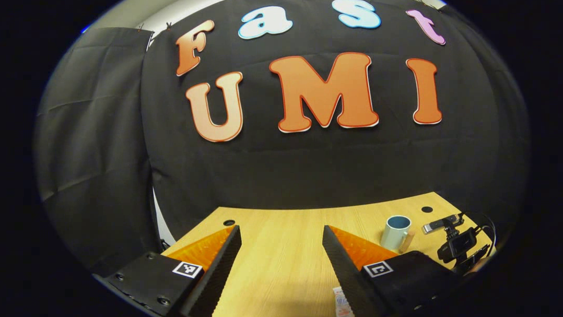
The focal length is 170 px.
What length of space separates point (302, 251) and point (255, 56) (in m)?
0.75

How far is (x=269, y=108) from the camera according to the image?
0.56 m

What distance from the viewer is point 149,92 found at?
24.74 inches

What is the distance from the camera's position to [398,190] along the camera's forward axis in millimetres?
563

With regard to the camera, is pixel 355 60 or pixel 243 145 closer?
pixel 355 60

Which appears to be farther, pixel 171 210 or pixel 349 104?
pixel 171 210

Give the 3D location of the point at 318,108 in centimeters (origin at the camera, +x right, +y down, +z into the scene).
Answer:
(12.3, -18.6, 52.3)

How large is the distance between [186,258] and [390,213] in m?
0.66

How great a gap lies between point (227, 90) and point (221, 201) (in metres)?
0.56

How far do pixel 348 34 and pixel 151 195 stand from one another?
1280mm

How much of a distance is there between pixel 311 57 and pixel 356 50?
17.3 centimetres

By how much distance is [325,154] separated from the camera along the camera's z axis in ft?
1.88

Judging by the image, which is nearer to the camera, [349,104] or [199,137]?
[349,104]

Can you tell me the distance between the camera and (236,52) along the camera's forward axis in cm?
50.4

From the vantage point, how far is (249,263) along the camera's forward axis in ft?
1.25

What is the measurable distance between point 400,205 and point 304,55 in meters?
0.75

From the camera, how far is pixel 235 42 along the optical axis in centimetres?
48.9

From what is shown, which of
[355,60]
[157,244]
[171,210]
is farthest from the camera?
[171,210]

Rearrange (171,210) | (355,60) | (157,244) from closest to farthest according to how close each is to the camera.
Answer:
(355,60)
(157,244)
(171,210)

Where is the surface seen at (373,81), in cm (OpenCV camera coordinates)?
(32.0, -30.1, 45.7)

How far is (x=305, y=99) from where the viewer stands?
1.709 feet

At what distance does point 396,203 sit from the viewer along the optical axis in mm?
554

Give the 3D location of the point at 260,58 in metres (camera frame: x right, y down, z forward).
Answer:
(-0.076, -0.408, 0.501)
